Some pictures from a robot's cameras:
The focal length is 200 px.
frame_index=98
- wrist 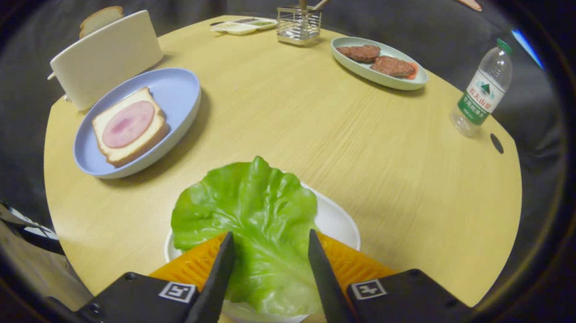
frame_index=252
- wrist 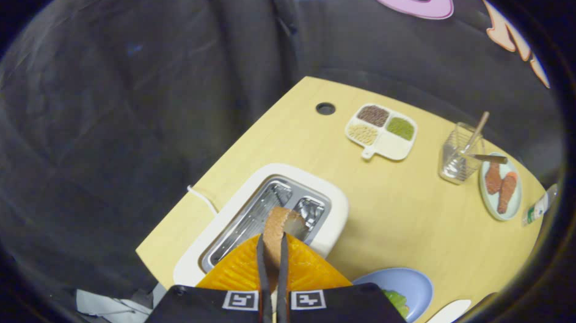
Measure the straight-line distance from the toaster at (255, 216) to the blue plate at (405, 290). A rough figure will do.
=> Estimated: 293 millimeters.
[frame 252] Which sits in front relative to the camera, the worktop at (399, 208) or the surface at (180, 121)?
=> The nearer one is the worktop at (399, 208).
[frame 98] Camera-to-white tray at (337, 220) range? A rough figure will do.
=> 157 millimeters or so.
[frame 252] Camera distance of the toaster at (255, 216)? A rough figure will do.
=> Depth: 203 millimeters.
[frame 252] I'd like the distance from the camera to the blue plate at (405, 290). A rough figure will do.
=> About 217 millimeters from the camera.
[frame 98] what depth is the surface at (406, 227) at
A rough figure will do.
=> Roughly 165 millimeters from the viewpoint.
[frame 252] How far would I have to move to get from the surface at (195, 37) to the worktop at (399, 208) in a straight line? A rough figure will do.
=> About 704 millimeters.
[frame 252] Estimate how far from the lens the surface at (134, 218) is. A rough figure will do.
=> 533 millimeters, roughly.
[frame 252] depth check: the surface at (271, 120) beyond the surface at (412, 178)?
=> yes
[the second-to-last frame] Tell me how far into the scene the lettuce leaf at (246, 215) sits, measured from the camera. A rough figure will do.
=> Roughly 146 millimeters from the viewpoint.
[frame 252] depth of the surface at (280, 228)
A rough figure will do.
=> It's 138 millimeters away.
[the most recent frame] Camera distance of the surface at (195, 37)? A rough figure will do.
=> It's about 424 millimeters away.
